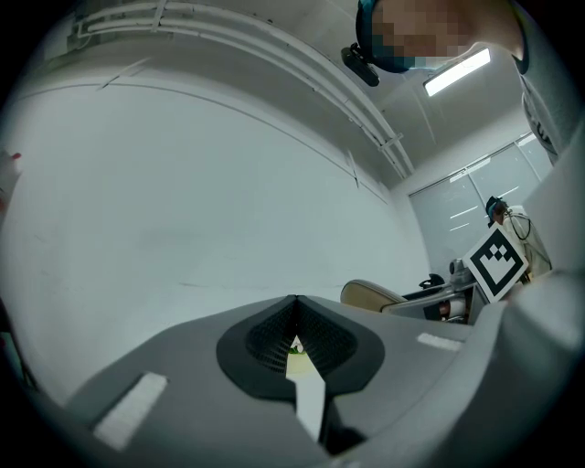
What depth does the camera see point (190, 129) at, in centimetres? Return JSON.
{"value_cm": 50.2}
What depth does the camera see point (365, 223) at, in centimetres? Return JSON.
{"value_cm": 114.7}
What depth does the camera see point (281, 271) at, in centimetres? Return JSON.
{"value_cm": 57.6}
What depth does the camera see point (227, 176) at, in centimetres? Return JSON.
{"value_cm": 56.0}
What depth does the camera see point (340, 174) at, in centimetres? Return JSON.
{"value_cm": 118.0}
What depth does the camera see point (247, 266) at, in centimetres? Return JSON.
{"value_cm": 50.3}
